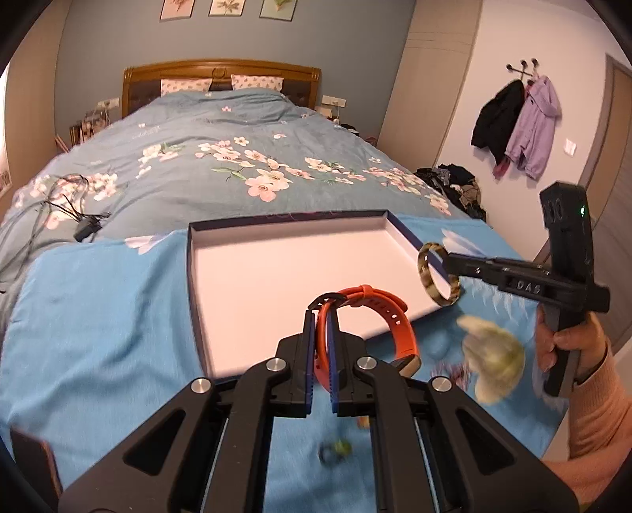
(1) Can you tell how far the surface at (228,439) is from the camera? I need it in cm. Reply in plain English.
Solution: The surface at (228,439) lies at roughly 4.1cm from the camera.
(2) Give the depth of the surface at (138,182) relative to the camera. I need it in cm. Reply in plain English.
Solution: From the viewpoint of this photo, the surface at (138,182) is 45.9cm away.
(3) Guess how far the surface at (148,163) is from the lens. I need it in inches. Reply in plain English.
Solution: In this image, the depth of the surface at (148,163) is roughly 21.6in.
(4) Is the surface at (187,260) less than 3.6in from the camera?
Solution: No.
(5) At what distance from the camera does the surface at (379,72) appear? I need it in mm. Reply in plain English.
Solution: From where the picture was taken, the surface at (379,72) is about 1969mm away.
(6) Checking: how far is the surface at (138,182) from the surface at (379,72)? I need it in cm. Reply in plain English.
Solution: The surface at (379,72) lies at a distance from the surface at (138,182) of about 254.0cm.
